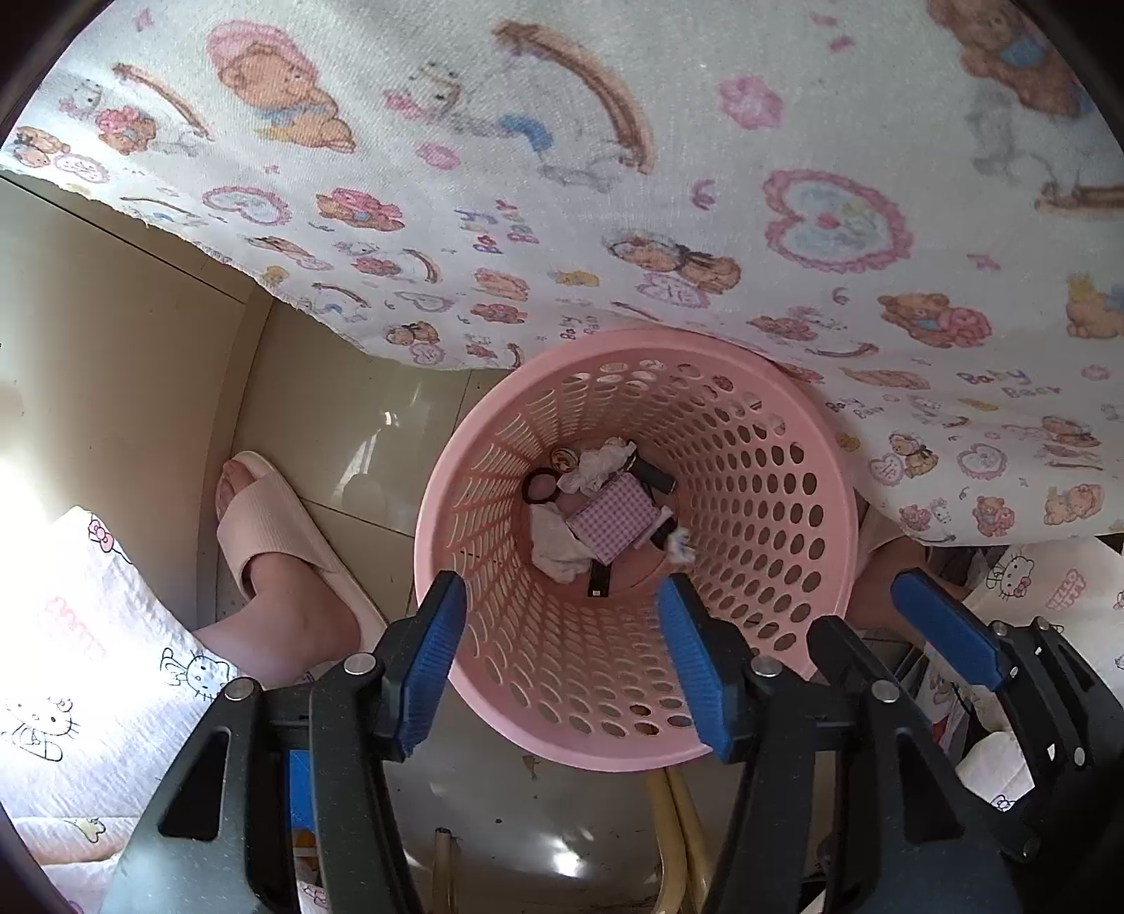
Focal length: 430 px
Operator: Would nudging the white crumpled tissue leftward in the camera's view give it more room from the pink slipper?
Robot: no
Operator: Nudging the pink slipper so it sits nearer the image's vertical centre line means moving it which way, left or right?
Robot: right
